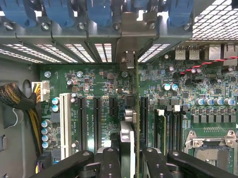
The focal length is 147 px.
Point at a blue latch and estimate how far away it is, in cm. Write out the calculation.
Pixel: (100, 11)
Opposite edges: (88, 14), (111, 12)
Apparent size = √((111 - 88)² + (14 - 12)²) = 23 px
Real size ≈ 1.2 cm
Distance = focal length · real size / apparent size = 147 · 1.2 / 23 = 7.7 cm
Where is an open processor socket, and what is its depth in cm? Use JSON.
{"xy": [212, 148], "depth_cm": 20.0}
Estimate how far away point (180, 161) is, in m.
0.092
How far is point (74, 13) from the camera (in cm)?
8.1
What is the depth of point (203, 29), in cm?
12.7
